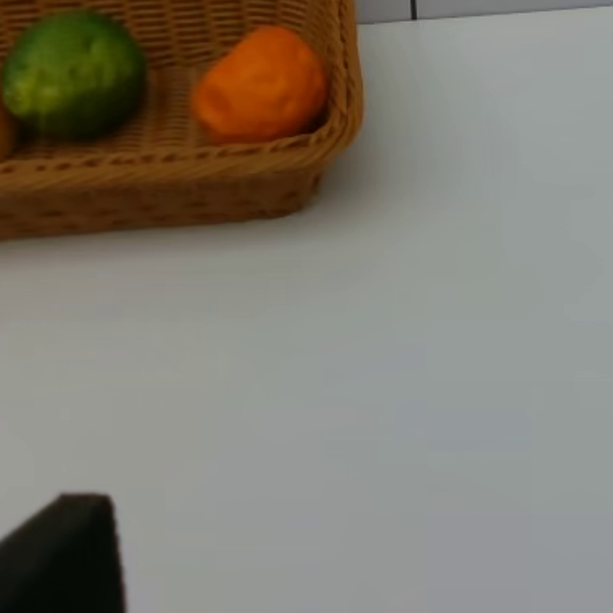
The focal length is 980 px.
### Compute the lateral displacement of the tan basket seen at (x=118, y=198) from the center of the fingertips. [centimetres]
Approximately 16.2 cm to the left.

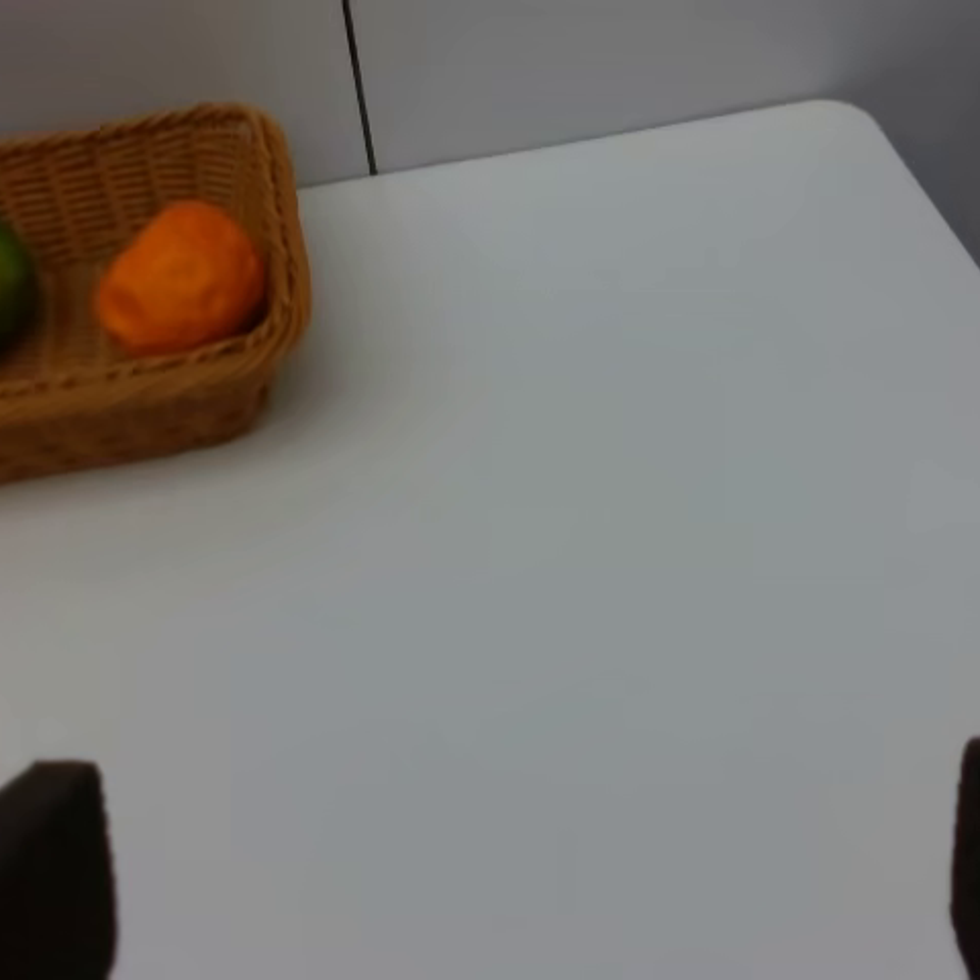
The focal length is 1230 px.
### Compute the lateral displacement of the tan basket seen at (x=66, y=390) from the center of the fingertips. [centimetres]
Approximately 16.8 cm to the left.

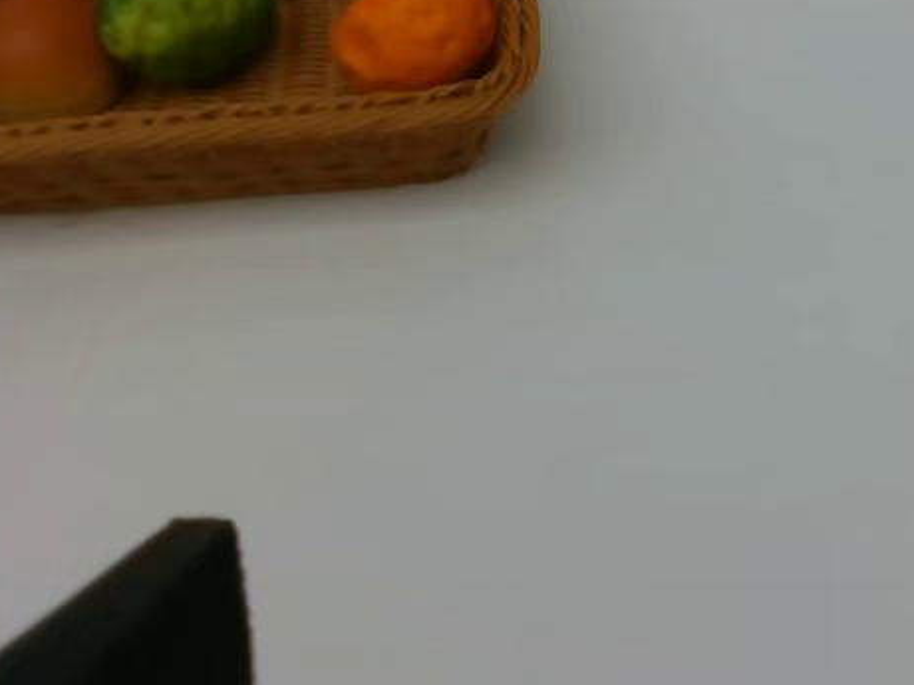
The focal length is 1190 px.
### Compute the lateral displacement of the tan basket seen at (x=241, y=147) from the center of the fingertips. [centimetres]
Approximately 16.0 cm to the left.

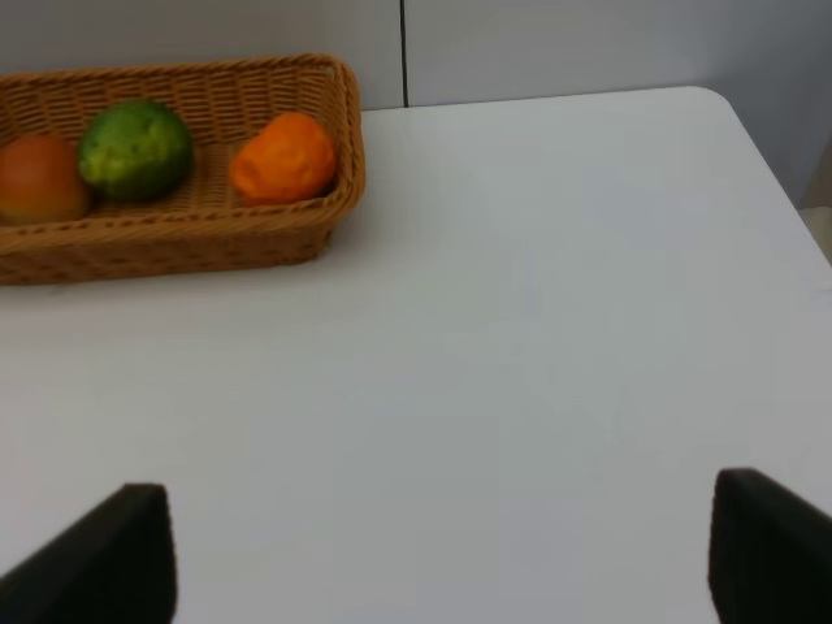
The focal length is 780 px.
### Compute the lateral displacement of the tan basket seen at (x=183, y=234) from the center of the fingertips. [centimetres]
Approximately 14.5 cm to the left.

